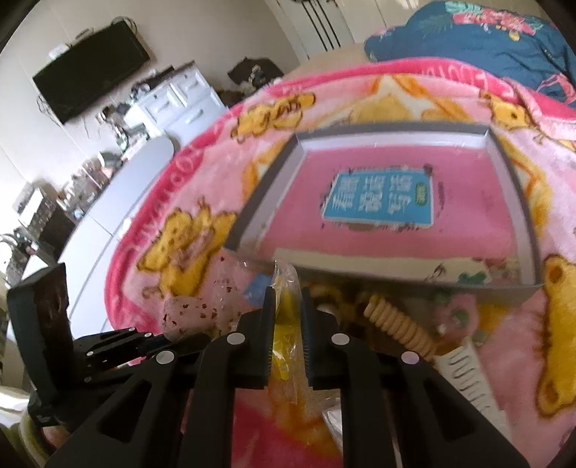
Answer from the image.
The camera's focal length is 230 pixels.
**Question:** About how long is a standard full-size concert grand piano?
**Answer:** About 2.7 metres

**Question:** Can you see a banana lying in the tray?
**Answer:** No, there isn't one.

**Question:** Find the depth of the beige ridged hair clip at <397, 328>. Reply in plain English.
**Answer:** I'd say 130 millimeters.

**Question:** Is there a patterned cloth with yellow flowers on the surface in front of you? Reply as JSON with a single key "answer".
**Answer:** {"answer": "yes"}

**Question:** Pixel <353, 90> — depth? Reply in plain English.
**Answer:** Depth: 446 millimeters.

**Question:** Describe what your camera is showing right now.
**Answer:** A grey-rimmed tray holding a flat blue label sits on a pink cloth with yellow flowers. Your black gripper reaches in from the bottom, near a jumble of small items that includes a beige ridged piece and some sheer fabric. White equipment and a dark flat panel are in the background at the upper left.

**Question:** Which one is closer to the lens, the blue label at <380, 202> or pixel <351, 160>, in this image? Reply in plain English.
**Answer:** The blue label at <380, 202>, by the look of it.

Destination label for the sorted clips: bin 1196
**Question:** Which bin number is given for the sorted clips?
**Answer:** The sorted clips go to bin 1196.

